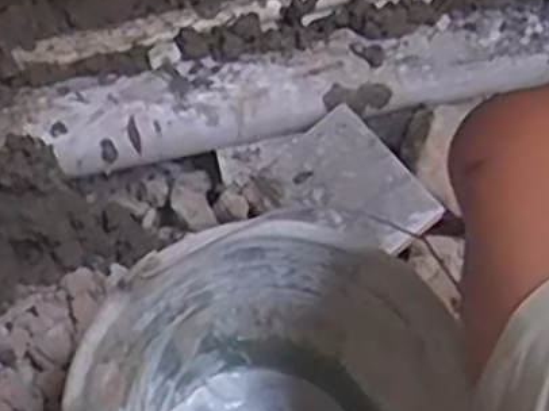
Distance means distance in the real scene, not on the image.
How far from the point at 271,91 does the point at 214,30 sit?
0.07m

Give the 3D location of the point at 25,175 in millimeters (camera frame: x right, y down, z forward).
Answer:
(-203, -25, 777)

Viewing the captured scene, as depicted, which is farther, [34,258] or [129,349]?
[34,258]

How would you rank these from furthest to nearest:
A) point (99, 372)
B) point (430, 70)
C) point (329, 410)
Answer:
point (430, 70)
point (329, 410)
point (99, 372)

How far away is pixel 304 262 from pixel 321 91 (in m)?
0.22

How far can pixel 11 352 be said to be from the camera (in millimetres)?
728

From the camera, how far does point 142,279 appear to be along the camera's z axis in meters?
0.62

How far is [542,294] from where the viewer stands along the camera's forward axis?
458mm

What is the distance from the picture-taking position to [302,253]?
66.6 centimetres

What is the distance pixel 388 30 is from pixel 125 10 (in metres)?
0.23

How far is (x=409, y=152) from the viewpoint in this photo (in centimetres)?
83.0

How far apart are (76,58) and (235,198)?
0.18 metres

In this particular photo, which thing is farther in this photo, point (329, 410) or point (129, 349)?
point (329, 410)

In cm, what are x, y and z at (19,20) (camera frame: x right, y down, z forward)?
(-22.0, -15.9, 82.5)

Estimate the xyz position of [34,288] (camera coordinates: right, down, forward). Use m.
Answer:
(-0.197, 0.068, 0.784)

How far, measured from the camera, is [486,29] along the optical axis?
0.87m

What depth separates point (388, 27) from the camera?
0.85 meters

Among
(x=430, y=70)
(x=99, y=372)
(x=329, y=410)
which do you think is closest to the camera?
(x=99, y=372)

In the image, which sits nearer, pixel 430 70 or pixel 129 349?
pixel 129 349

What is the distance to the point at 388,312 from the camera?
0.66 metres

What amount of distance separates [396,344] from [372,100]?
0.867ft

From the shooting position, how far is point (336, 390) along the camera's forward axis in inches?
28.99

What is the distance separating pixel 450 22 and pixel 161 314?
0.39 meters
